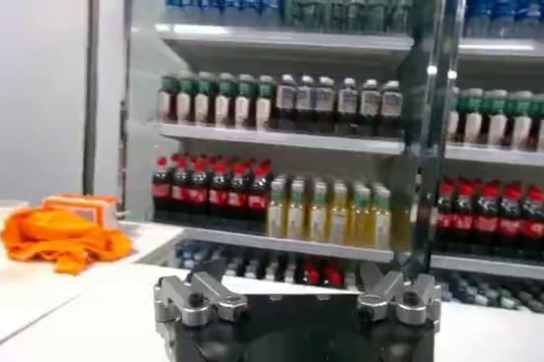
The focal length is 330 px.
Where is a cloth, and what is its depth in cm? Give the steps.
Location: (46, 234)
Edge pixels: (5, 225), (121, 257)
Apparent size = √((121 - 5)² + (257 - 225)²) = 120 px
Actual size ≈ 23.0 cm
Distance = focal length × actual size / apparent size = 330 × 23.0 / 120 = 63.2 cm
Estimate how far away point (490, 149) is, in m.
1.03
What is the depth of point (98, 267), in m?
0.61
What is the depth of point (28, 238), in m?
0.65
